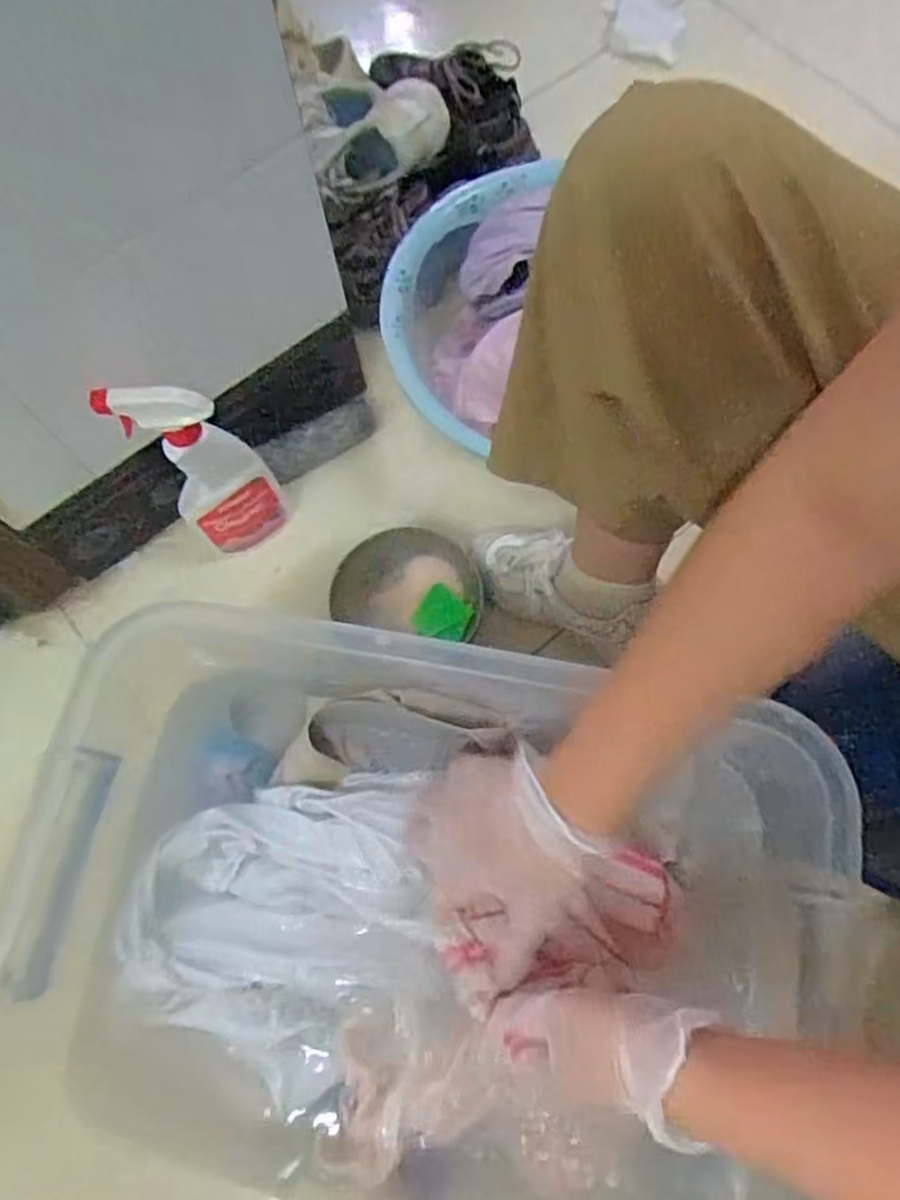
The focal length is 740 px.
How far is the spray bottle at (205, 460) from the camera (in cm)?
69.2
